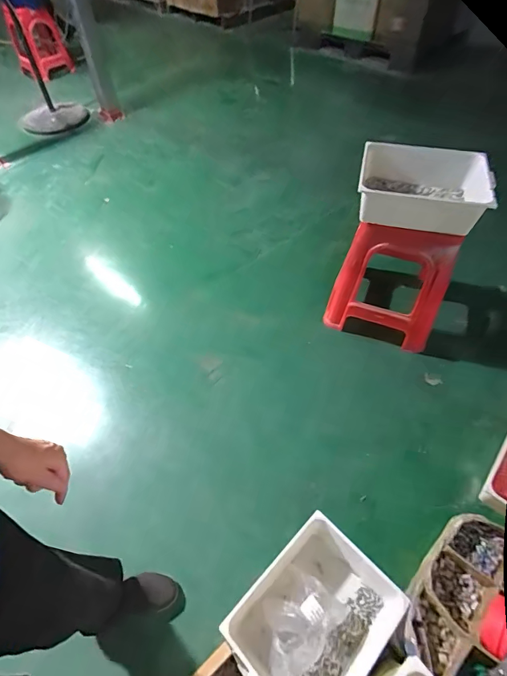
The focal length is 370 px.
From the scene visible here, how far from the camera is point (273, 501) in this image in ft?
3.80

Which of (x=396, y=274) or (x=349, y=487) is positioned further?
(x=396, y=274)

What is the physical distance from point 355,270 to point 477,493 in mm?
798

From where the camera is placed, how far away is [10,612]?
490 millimetres

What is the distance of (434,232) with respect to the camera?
1.14 meters

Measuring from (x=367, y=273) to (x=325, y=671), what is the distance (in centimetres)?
153.6

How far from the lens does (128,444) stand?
1.26m

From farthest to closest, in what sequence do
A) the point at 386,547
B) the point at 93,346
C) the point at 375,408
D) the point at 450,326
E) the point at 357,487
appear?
the point at 450,326
the point at 93,346
the point at 375,408
the point at 357,487
the point at 386,547

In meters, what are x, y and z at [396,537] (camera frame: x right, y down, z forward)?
(0.405, 0.568, 1.054)

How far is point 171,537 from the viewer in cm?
107.9

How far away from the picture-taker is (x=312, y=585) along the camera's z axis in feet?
3.02

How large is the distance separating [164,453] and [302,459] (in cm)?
46.6

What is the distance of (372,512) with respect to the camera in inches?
43.74

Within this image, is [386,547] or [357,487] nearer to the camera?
[386,547]

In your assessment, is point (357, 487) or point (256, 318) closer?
point (357, 487)

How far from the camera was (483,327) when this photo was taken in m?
1.58

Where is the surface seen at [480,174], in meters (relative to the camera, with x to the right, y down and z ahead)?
(0.678, -0.487, 1.115)

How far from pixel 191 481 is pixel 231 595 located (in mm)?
342

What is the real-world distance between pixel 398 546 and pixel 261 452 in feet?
1.58

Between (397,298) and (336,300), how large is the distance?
341mm

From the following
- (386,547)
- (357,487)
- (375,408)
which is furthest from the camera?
(375,408)

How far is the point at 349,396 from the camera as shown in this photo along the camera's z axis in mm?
1355

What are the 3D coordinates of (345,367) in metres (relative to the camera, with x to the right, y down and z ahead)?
(0.350, 0.112, 1.416)
